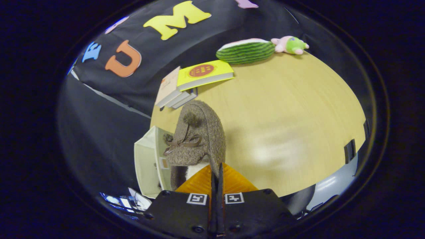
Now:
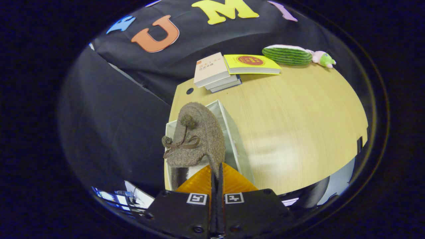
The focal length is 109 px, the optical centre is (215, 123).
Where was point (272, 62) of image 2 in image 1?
[225, 66]
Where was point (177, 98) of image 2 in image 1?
[154, 114]
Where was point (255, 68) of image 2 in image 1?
[202, 79]
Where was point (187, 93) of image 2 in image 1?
[160, 110]
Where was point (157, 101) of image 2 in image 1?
[142, 117]
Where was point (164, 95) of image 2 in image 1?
[148, 111]
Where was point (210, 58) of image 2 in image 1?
[170, 75]
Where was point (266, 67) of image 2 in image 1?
[214, 74]
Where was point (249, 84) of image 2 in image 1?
[203, 95]
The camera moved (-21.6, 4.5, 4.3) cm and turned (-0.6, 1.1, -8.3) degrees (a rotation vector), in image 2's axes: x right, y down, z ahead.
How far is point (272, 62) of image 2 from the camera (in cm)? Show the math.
Same point in image 1: (225, 66)
Lens distortion: too large to triangulate
Estimated depth ≈ 43.8 cm
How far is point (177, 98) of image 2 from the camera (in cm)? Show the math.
Same point in image 1: (154, 114)
Lens distortion: too large to triangulate
Estimated depth ≈ 70.8 cm
